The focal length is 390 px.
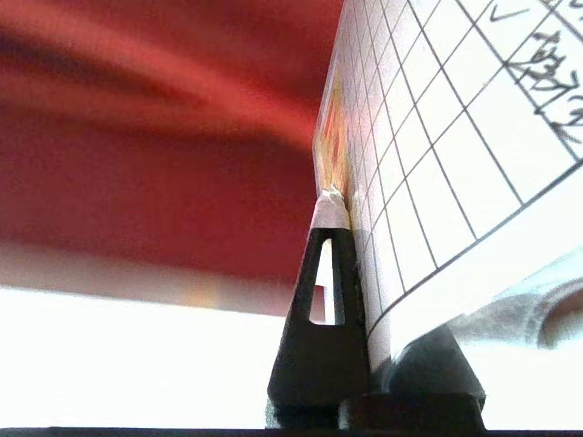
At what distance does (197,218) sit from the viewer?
0.266 m

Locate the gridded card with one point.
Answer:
(473, 152)

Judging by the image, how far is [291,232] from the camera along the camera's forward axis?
0.936 ft

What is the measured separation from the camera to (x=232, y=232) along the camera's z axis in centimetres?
27.3

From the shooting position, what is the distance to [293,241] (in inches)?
11.02
